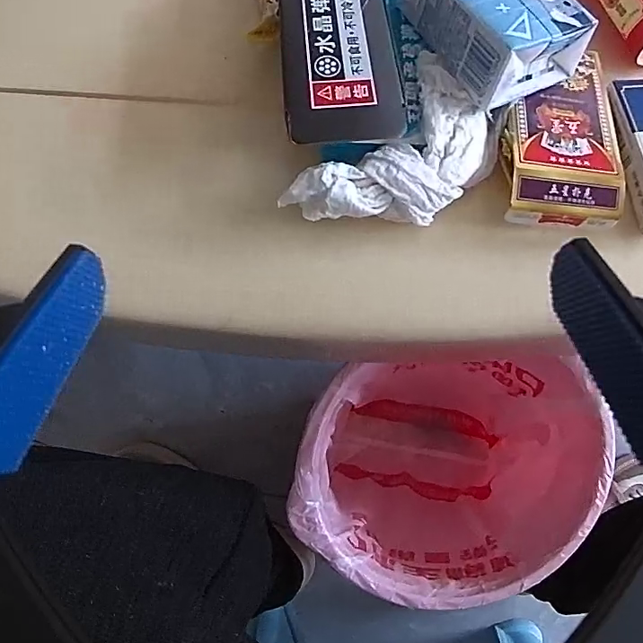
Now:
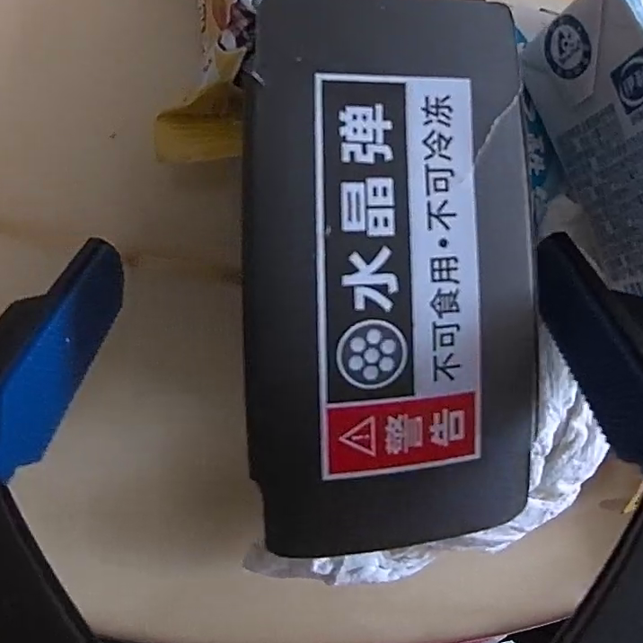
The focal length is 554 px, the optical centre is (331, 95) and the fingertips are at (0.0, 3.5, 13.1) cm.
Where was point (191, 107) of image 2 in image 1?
[261, 26]
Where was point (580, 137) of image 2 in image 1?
[423, 20]
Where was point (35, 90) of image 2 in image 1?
[188, 45]
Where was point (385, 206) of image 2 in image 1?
[328, 23]
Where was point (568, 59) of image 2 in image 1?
out of view
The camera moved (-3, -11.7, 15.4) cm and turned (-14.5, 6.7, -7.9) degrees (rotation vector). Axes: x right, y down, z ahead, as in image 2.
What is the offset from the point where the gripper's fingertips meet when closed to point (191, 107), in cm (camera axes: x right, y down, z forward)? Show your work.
Same point in image 1: (261, 26)
Lens distortion: small
Corrected for the turn = (261, 26) rotated by (14.5, -6.7, 7.9) degrees = (208, -142)
Shift in y = -142 - 107 = -249 px
Pixels from centre = -142 - 95 = -237 px
Depth = (focal length * move down - pixels from centre * move ahead) / shift = (554 * (-11.7) - (-237) * 15.4) / (-249) = (-6481.8 - (-3649.8)) / (-249) = -2832 / (-249) = 11.4 cm
Right of the camera = (x - centre x) * depth / focal length = (191 - 331) * 11.4 / 554 = -2.9 cm
Down from the camera = (y - centre y) * depth / focal length = (107 - 95) * 11.4 / 554 = 0.2 cm
Offset = (right, down, depth) - fingertips = (-2.9, 0.2, 11.4) - (0.0, 3.5, 13.1) = (-2.9, -3.3, -1.7) cm
Between the fingers? no
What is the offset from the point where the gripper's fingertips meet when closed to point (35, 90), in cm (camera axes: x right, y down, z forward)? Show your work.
Same point in image 1: (188, 45)
Lens distortion: large, but it mostly cancels out here
Corrected for the turn = (188, 45) rotated by (14.5, -6.7, 7.9) degrees = (124, -134)
Shift in y = -134 - 90 = -224 px
Pixels from centre = -134 - 95 = -229 px
Depth = (focal length * move down - pixels from centre * move ahead) / shift = (554 * (-11.7) - (-229) * 15.4) / (-224) = (-6481.8 - (-3526.6)) / (-224) = -2955.2 / (-224) = 13.2 cm
Right of the camera ≈ -7.8 cm
Down from the camera ≈ -0.1 cm
Offset = (right, down, depth) - fingertips = (-7.8, -0.1, 13.2) - (0.0, 3.5, 13.1) = (-7.8, -3.6, 0.1) cm
Between the fingers? no
